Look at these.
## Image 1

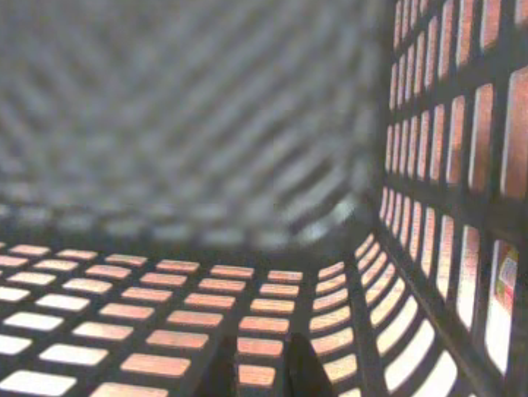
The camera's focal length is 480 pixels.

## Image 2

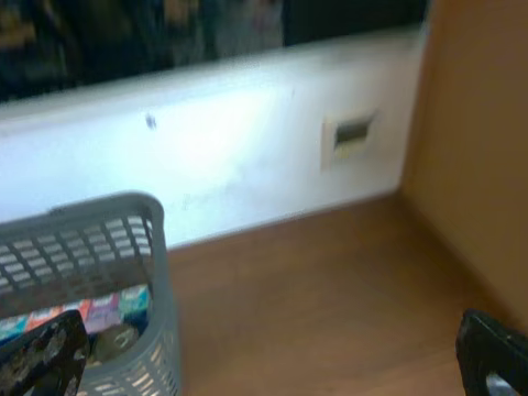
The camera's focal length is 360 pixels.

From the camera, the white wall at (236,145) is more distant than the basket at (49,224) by 16.0 centimeters.
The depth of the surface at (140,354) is 38.3 centimeters.
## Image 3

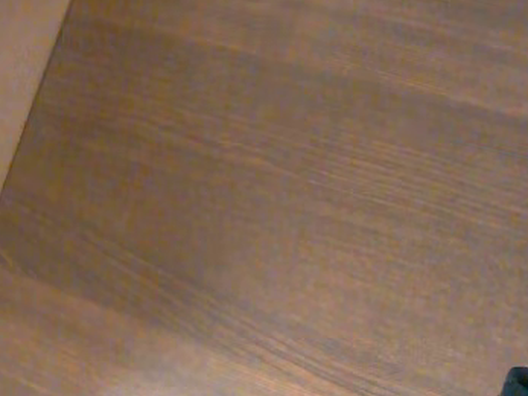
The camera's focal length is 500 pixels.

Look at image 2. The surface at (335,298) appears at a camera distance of 71.6 centimeters.
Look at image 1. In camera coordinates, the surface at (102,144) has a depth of 35.8 centimeters.
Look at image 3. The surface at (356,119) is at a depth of 45.5 centimeters.
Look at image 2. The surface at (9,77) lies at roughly 57.5 centimeters from the camera.
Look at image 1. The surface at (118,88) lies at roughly 35.2 centimeters from the camera.
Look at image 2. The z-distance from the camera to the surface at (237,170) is 77.0 centimeters.
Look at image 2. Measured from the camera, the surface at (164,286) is 44.1 centimeters away.
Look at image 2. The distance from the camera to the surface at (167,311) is 42.5 centimeters.
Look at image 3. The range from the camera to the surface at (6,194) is 51.3 centimeters.
